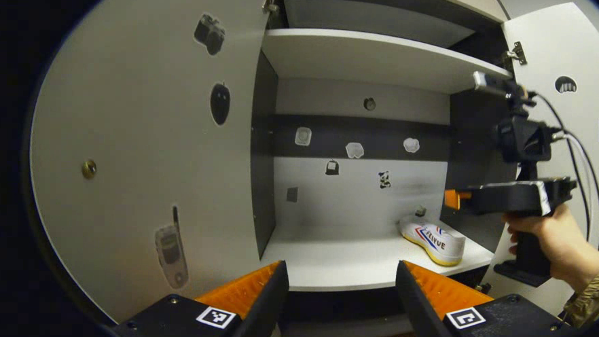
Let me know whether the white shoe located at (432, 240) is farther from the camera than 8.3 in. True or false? True
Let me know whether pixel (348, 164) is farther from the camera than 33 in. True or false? False
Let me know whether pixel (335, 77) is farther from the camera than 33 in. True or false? False
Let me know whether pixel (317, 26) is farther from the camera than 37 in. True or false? False
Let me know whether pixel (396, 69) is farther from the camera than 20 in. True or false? False
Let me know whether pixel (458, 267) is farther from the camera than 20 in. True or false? False
